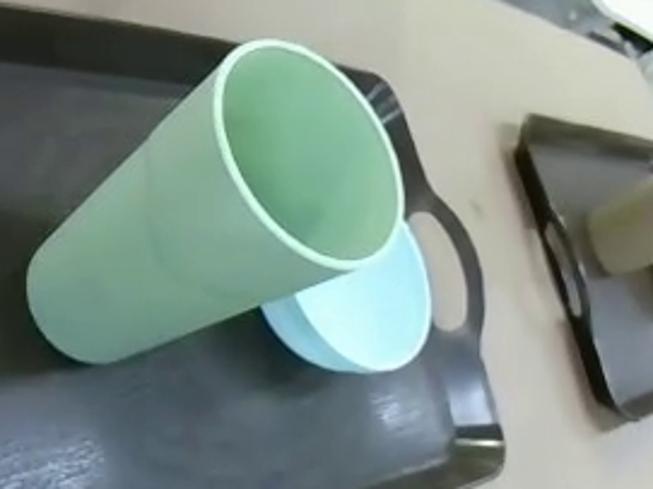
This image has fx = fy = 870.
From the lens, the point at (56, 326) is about 35.9 cm away.
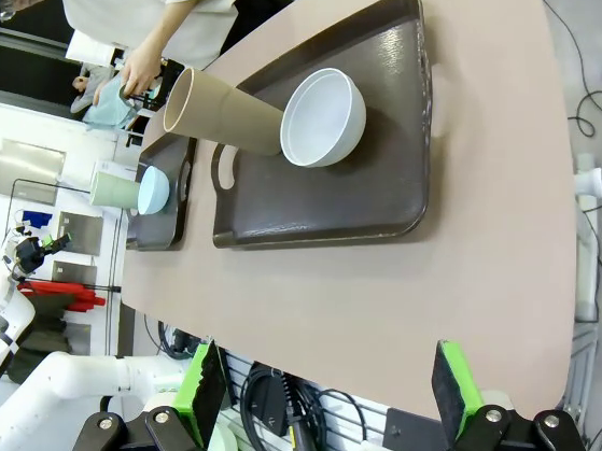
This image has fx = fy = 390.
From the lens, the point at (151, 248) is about 93.9 cm away.
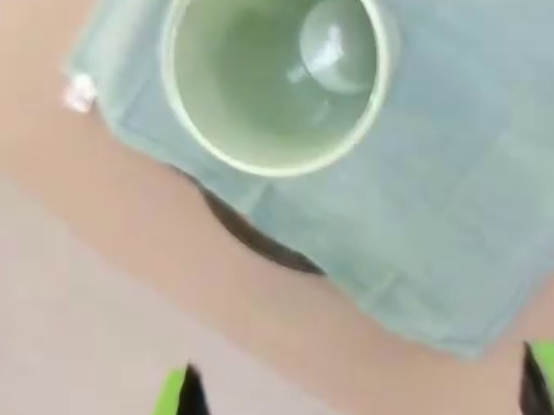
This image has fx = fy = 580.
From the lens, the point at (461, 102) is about 34.2 cm away.
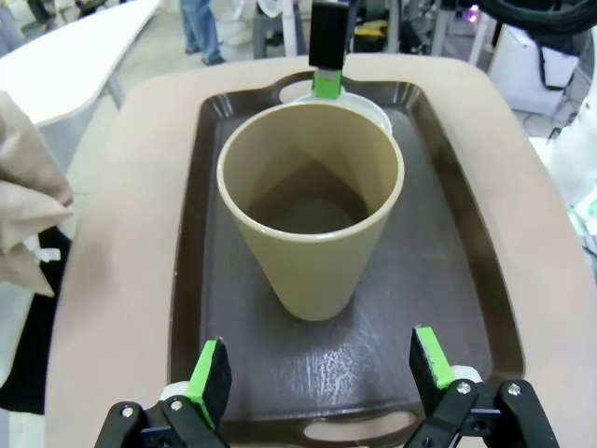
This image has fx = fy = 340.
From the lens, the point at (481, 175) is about 35.8 cm away.
